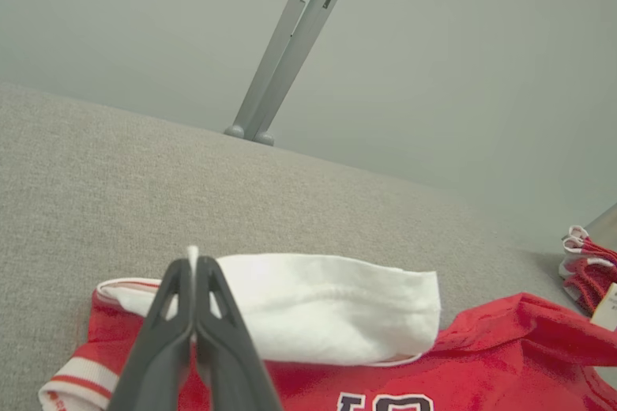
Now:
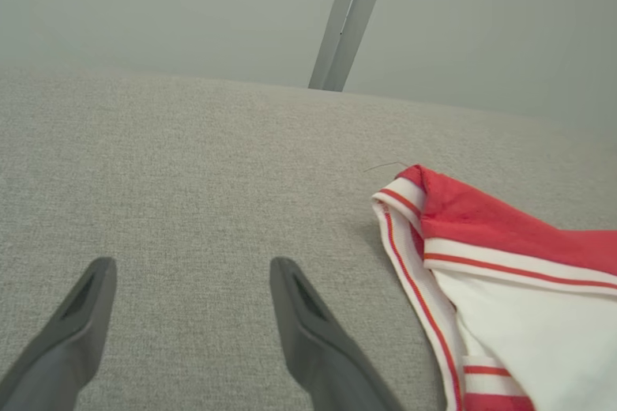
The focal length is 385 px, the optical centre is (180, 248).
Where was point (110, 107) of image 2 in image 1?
out of view
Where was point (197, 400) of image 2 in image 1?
out of view
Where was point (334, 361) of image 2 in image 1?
on the gripper
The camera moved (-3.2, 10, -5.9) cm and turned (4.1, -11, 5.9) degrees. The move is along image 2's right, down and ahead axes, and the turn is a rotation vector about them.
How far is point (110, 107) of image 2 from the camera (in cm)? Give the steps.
Same point in image 1: out of view, so can't triangulate
Depth by eye: about 33.6 cm
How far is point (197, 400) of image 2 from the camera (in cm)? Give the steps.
Same point in image 1: out of view, so can't triangulate
Depth by eye: about 16.4 cm
